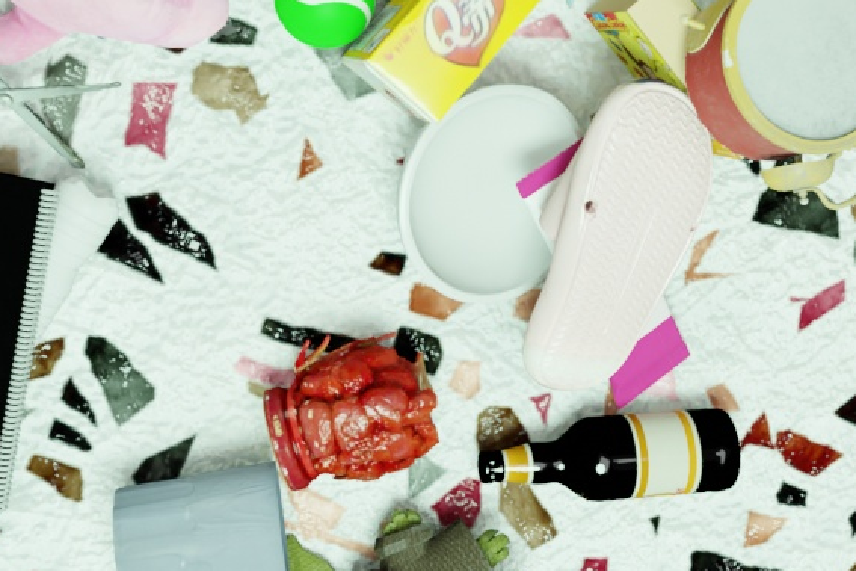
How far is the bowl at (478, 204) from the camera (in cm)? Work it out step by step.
Edge pixels: (488, 85), (488, 297)
Actual size ≈ 14.3 cm
Size in the image = 297 - 85 = 212 px
Focal length ≈ 1390 px
Depth = focal length · actual size / size in the image = 1390 · 14.3 / 212 = 93.8 cm
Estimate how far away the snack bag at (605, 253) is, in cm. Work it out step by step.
Edge pixels: (670, 103), (618, 404)
Actual size ≈ 21.1 cm
Size in the image = √((670 - 618)² + (404 - 103)²) = 305 px
Depth = focal length · actual size / size in the image = 1390 · 21.1 / 305 = 96.2 cm
